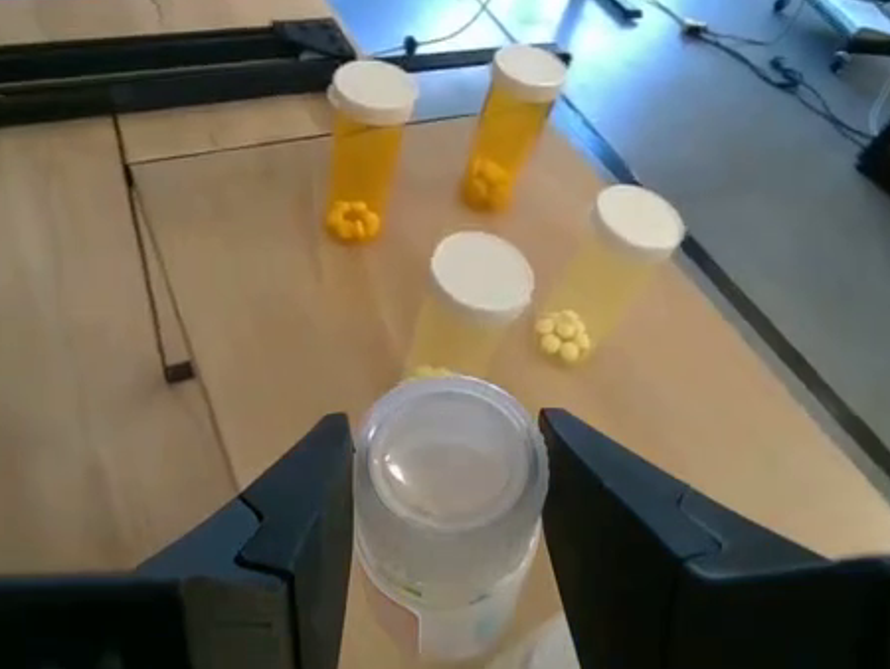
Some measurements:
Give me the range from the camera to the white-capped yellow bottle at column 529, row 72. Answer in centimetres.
22.1 centimetres
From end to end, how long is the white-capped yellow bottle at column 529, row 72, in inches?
2.6 inches
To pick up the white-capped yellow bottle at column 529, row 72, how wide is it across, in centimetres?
2.2 centimetres
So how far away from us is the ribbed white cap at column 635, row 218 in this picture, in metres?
0.181 metres
